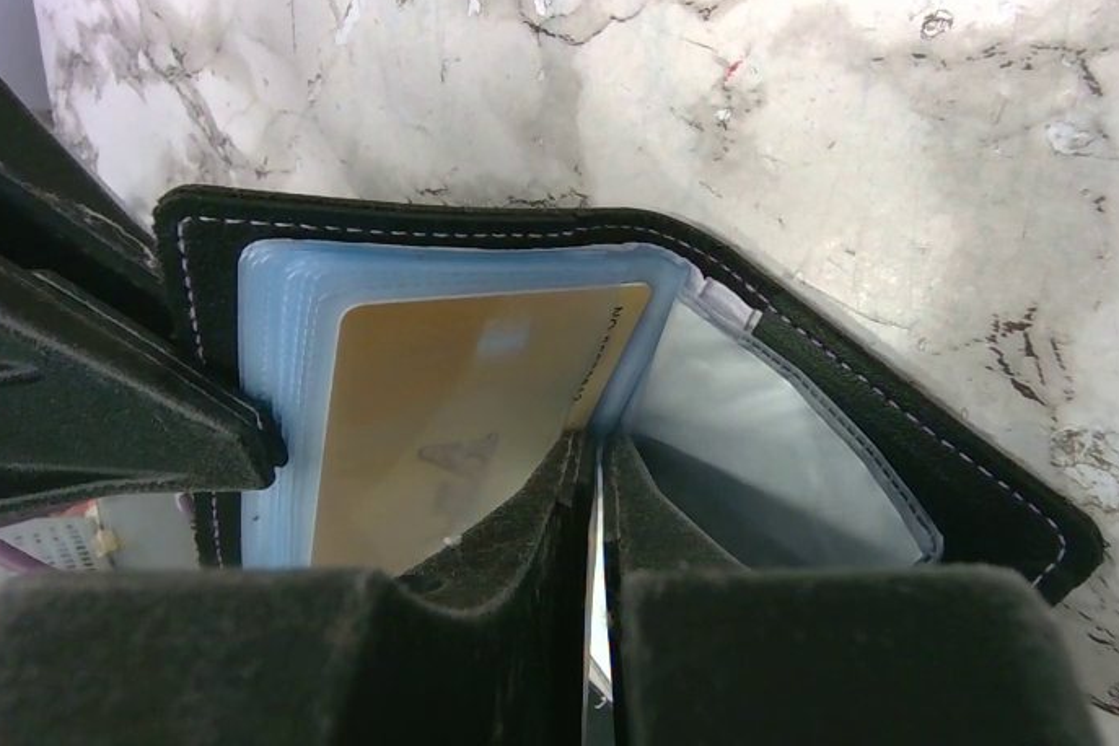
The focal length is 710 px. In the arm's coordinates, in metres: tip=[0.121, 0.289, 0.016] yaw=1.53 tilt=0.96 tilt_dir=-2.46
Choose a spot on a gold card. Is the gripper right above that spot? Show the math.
Gold card: pixel (469, 375)
Going straight down, the gripper lands at: (599, 448)
Gap right in the image: about 0.006 m (as if seen from straight overhead; perspective puts the point's pixel left of the landing spot)
Gap up in the image: about 0.023 m
Image right, in the arm's axes = (cos(yaw), sin(yaw)) = (cos(1.53), sin(1.53)) = (0.041, 0.999)
Image up, in the arm's axes = (-sin(yaw), cos(yaw)) = (-0.999, 0.041)
Move = gap right * image right + gap up * image up = 0.006 * (0.041, 0.999) + 0.023 * (-0.999, 0.041) = (-0.023, 0.007) m
Target = tip + move = (0.121, 0.289) + (-0.023, 0.007) = (0.098, 0.296) m
Length of the move = sqrt((-0.023)^2 + 0.007^2) = 0.024 m
Lined up (within 0.02 m)? 0.024 >= 0.02, so no
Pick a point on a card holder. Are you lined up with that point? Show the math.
Card holder: pixel (1007, 522)
Going straight down, the gripper lands at: (599, 448)
Gap right in the image: about 0.078 m
Gap up in the image: about 0.006 m (as if seen from straight overhead; perspective puts the point's pixel below the landing spot)
Image right, in the arm's axes = (cos(yaw), sin(yaw)) = (cos(1.53), sin(1.53)) = (0.041, 0.999)
Image up, in the arm's axes = (-sin(yaw), cos(yaw)) = (-0.999, 0.041)
Move = gap right * image right + gap up * image up = 0.078 * (0.041, 0.999) + 0.006 * (-0.999, 0.041) = (-0.003, 0.078) m
Target = tip + move = (0.121, 0.289) + (-0.003, 0.078) = (0.118, 0.367) m
Length of the move = sqrt((-0.003)^2 + 0.078^2) = 0.078 m
Lined up (within 0.02 m)? 0.078 >= 0.02, so no
